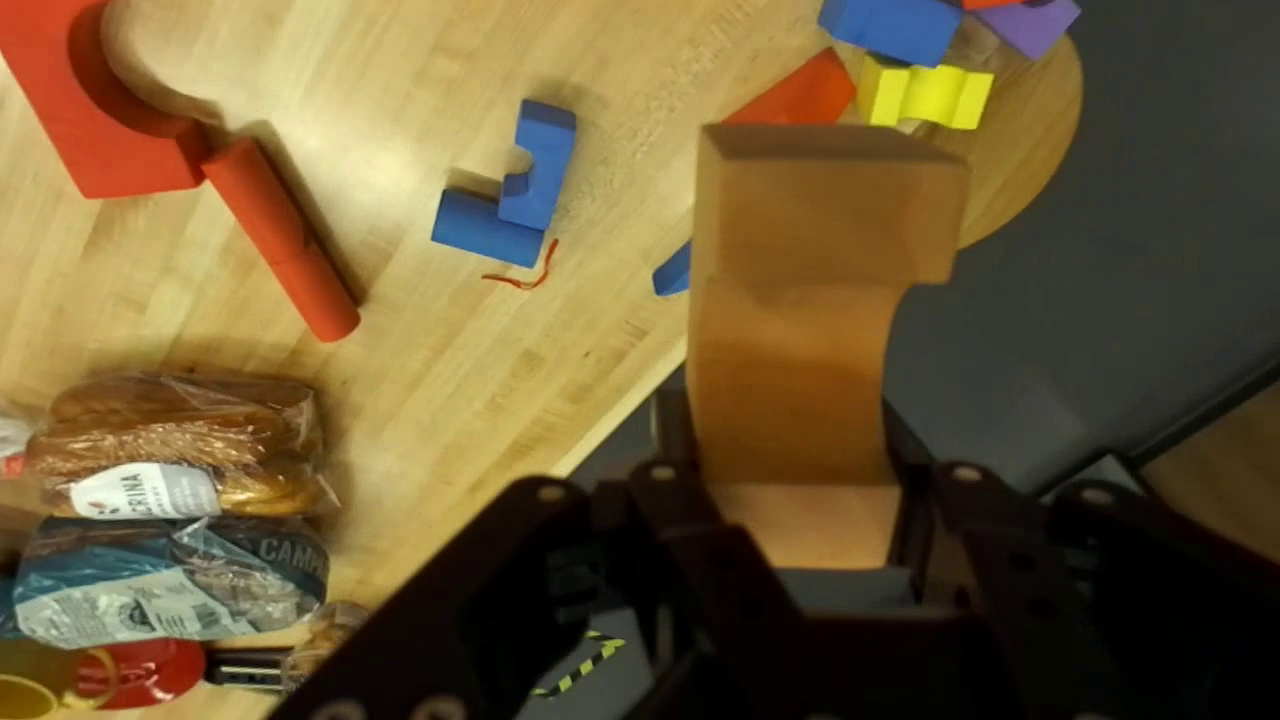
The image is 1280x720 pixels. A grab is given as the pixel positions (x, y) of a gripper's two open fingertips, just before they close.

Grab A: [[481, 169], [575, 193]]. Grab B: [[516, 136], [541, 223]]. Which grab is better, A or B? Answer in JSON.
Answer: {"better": "A", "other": "too_narrow"}

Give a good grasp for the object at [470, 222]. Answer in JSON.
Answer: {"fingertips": [[489, 169], [569, 192]]}

